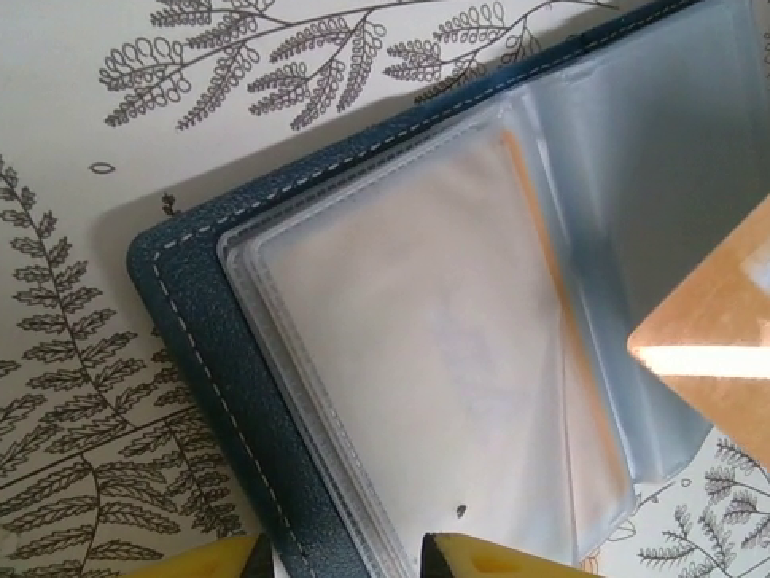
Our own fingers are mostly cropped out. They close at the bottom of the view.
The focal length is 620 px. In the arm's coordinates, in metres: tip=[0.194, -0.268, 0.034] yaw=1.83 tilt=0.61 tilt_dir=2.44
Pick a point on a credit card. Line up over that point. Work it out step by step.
Credit card: at (764, 382)
Spot straight below the gripper: (310, 527)
Offset right in the image ≈ 0.073 m
Offset up in the image ≈ 0.023 m
Image right, in the arm's axes = (cos(yaw), sin(yaw)) = (cos(1.83), sin(1.83)) = (-0.256, 0.967)
Image up, in the arm's axes = (-sin(yaw), cos(yaw)) = (-0.967, -0.256)
Move = offset right × image right + offset up × image up = 0.073 × (-0.256, 0.967) + 0.023 × (-0.967, -0.256) = (-0.041, 0.065) m
Goal = tip + move = (0.194, -0.268) + (-0.041, 0.065) = (0.153, -0.203) m
Length of the move = √((-0.041)² + 0.065²) = 0.077 m
Lined up before moving (within 0.02 m)? 0.077 ≥ 0.02, so no
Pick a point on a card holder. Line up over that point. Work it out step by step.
Card holder: at (199, 335)
Spot straight below the gripper: (310, 527)
Offset right in the image ≈ -0.018 m
Offset up in the image ≈ 0.035 m
Image right, in the arm's axes = (cos(yaw), sin(yaw)) = (cos(1.83), sin(1.83)) = (-0.256, 0.967)
Image up, in the arm's axes = (-sin(yaw), cos(yaw)) = (-0.967, -0.256)
Move = offset right × image right + offset up × image up = -0.018 × (-0.256, 0.967) + 0.035 × (-0.967, -0.256) = (-0.029, -0.026) m
Goal = tip + move = (0.194, -0.268) + (-0.029, -0.026) = (0.165, -0.294) m
Length of the move = √((-0.029)² + (-0.026)²) = 0.039 m
Lined up before moving (within 0.02 m)? 0.039 ≥ 0.02, so no
